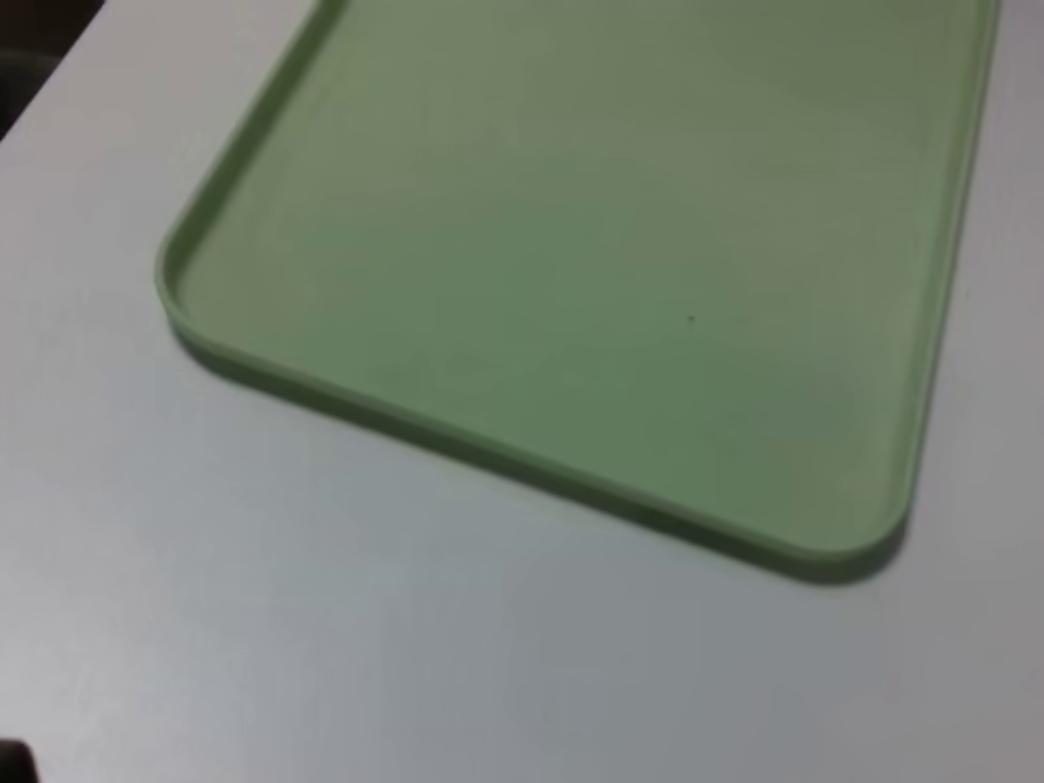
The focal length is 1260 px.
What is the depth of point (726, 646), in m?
0.386
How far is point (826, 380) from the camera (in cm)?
43.9
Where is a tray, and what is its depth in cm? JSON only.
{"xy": [630, 228], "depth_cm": 46.4}
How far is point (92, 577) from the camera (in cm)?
37.3
